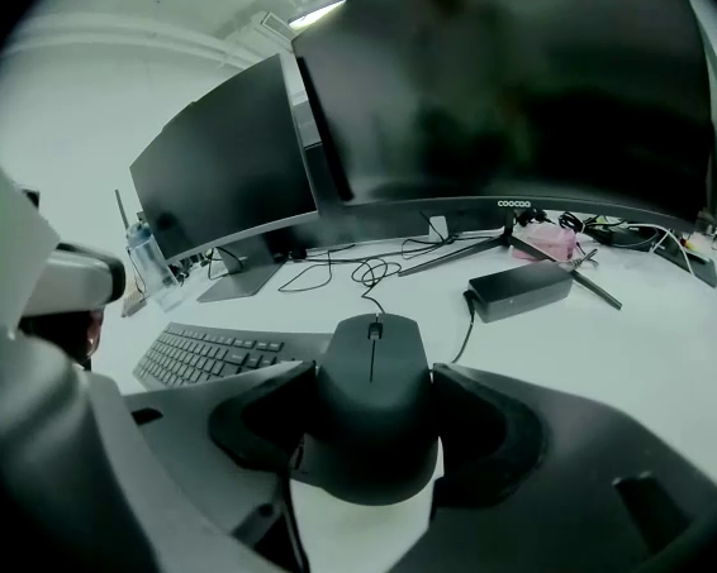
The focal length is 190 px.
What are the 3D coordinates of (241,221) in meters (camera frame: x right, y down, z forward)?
(-0.252, -0.134, 0.366)

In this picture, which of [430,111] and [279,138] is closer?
[430,111]

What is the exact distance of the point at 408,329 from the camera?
0.360 ft

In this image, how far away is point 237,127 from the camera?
258mm

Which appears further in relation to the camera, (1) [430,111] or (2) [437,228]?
(2) [437,228]

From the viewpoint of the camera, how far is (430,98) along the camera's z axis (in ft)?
0.553

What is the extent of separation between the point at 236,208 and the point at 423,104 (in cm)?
38.7

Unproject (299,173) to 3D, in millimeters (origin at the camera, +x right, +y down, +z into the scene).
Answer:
(-108, -199, 305)

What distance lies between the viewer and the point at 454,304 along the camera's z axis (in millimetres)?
226

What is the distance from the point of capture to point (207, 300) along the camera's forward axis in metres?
0.418

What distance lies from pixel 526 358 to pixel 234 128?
546 millimetres

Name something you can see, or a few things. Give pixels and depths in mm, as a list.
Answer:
- black wired mouse [374,392]: 78 mm

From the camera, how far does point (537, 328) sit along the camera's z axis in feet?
0.511

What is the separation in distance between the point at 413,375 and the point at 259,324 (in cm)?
28.1

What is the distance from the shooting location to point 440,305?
0.231m

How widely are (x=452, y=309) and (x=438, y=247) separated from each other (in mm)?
180

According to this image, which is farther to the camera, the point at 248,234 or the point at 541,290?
the point at 248,234

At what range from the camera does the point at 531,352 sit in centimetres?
13.9
